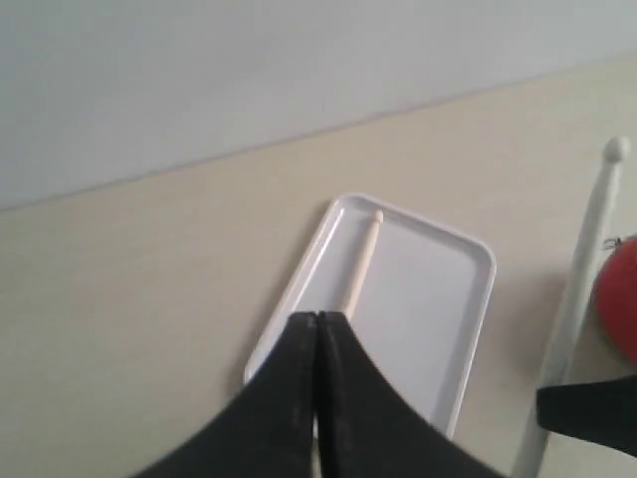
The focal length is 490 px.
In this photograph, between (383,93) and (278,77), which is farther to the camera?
(383,93)

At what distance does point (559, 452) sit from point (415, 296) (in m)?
0.188

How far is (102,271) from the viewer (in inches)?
20.99

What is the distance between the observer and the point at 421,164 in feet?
2.057

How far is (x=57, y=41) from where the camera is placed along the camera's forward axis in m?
0.422

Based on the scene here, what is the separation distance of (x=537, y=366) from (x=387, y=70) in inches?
14.48

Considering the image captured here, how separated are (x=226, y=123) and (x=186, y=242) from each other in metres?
0.146

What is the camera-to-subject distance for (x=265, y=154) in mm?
628

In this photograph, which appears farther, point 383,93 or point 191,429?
point 383,93

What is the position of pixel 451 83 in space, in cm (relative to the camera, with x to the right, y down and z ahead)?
(18.2, -18.0, 66.2)

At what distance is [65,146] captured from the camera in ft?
1.722

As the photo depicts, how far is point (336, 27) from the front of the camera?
1.688ft

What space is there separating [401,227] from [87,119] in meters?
0.359

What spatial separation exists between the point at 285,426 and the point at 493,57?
66.8cm

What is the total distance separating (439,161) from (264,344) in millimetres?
322

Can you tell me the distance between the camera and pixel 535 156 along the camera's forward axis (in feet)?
2.099

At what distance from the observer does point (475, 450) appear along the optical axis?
444 millimetres

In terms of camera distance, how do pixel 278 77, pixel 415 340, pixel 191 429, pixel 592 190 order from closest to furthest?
pixel 191 429 < pixel 415 340 < pixel 278 77 < pixel 592 190

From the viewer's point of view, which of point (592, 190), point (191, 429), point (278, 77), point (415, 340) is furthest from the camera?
point (592, 190)

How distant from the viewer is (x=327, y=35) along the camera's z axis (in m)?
0.520

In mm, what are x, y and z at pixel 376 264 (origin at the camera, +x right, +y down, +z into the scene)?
(67, 53, 544)

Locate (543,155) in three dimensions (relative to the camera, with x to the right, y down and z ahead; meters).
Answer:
(0.296, -0.079, 0.641)
